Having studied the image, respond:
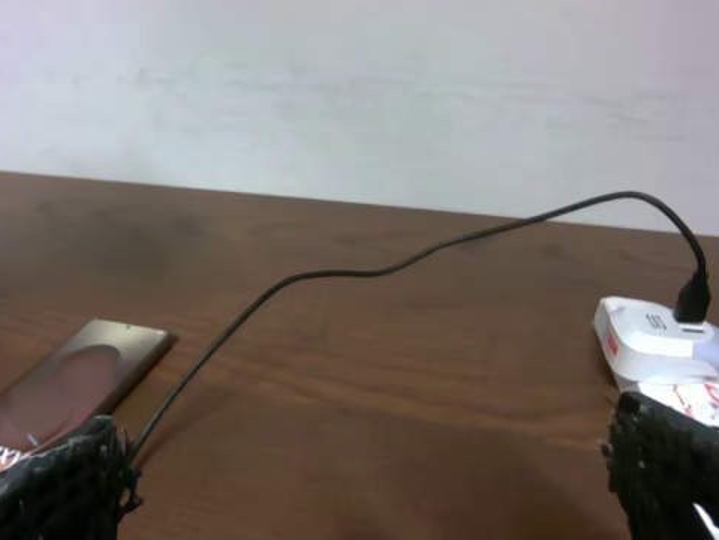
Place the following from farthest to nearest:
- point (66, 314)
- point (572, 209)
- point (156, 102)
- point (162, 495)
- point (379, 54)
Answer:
point (156, 102) > point (572, 209) > point (379, 54) > point (66, 314) > point (162, 495)

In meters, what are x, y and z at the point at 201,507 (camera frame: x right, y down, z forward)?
(-0.085, 0.127, 0.257)

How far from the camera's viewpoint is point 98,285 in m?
0.44

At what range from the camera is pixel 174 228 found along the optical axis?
0.54m

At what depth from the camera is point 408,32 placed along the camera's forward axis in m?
0.51

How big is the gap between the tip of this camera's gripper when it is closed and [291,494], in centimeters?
19.6

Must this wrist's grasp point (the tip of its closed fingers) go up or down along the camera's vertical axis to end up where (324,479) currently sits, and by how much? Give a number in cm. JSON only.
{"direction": "down", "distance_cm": 8.4}

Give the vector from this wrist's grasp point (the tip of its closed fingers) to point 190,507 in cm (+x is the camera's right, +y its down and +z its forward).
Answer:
(-8.8, 9.3, 16.2)

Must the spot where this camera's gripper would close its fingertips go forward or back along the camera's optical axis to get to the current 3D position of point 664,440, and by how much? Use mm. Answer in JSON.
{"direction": "back", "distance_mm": 17}

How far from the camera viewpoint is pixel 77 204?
590mm

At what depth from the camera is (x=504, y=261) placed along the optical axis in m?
0.49

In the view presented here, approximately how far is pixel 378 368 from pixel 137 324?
0.20 meters

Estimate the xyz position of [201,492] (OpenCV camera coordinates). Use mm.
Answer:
(-87, 122, 265)

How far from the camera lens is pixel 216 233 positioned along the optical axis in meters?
0.53

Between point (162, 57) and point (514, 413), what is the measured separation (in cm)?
54.5

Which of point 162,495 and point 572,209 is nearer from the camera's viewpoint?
point 162,495

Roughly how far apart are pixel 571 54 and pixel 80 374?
0.52 metres

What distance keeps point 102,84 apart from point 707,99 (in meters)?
0.68

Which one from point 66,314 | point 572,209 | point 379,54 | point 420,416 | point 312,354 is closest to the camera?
point 420,416

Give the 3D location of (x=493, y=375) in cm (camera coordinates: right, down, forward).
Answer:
(9.6, 7.6, 35.0)

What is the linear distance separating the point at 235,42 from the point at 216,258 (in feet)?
0.83

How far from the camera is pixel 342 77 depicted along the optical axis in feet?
1.77

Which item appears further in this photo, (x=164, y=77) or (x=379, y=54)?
(x=164, y=77)

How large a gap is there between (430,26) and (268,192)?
276mm

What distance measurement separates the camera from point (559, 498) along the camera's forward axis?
0.27 m

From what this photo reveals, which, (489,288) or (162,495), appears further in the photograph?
(489,288)

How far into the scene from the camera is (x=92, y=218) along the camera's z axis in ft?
1.83
